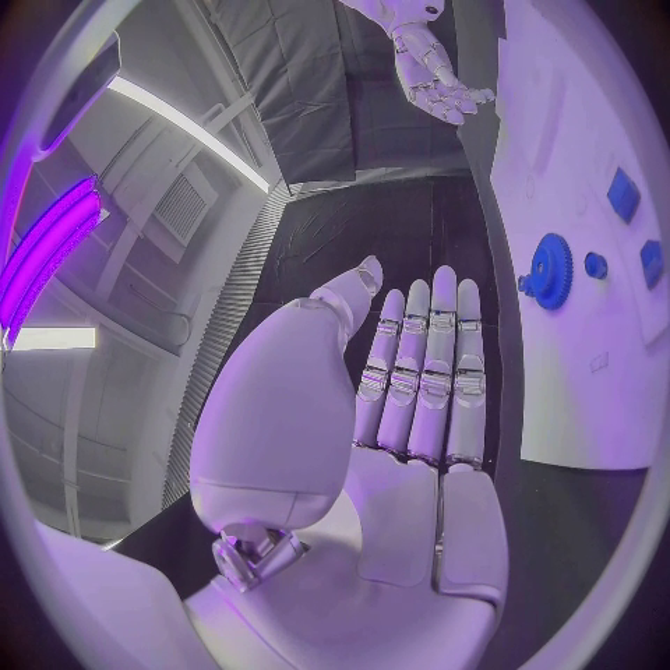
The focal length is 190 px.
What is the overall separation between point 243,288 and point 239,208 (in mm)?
1140

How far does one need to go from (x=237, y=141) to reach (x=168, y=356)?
2.222 m

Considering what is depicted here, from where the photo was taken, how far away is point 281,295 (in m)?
1.061

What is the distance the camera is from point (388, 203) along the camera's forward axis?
37.59 inches

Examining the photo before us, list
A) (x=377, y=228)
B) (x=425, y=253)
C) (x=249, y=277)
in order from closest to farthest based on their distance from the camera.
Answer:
(x=425, y=253) < (x=377, y=228) < (x=249, y=277)

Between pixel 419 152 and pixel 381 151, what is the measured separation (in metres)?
0.226

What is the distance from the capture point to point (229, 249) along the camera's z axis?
1577 millimetres

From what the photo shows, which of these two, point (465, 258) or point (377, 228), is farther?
point (377, 228)

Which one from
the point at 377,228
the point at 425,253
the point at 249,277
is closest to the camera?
the point at 425,253

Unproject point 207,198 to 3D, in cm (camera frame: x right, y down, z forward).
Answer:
(-145.7, -122.9, 162.0)

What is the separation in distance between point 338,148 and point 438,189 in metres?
0.640

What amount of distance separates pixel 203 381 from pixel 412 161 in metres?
1.788

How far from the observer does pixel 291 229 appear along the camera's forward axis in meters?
1.256

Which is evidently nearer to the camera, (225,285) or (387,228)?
(387,228)

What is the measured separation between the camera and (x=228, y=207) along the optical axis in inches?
73.85

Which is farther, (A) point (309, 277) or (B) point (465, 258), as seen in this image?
(A) point (309, 277)

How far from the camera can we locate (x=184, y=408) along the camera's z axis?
3.724 feet

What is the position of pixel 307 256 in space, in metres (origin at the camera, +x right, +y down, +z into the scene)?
(-0.177, -0.378, 1.076)

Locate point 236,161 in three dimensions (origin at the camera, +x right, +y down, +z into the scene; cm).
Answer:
(-89.6, -124.2, 127.3)

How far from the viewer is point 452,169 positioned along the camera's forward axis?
83.5cm

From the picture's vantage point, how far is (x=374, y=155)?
3.168ft

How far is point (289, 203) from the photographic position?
1.411 m

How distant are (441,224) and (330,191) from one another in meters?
0.816
